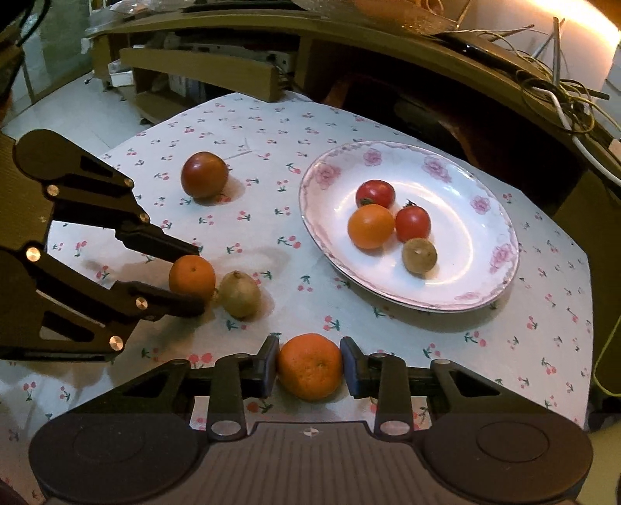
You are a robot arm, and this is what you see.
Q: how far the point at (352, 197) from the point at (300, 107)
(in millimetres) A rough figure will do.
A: Close to 208 millimeters.
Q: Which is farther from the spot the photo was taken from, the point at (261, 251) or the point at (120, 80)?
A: The point at (120, 80) is farther.
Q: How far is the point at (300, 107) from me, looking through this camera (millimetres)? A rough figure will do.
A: About 355 millimeters from the camera.
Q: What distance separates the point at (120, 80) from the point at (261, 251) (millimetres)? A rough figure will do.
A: About 1114 millimeters apart.
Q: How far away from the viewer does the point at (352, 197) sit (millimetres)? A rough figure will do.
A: It's about 242 millimeters away.
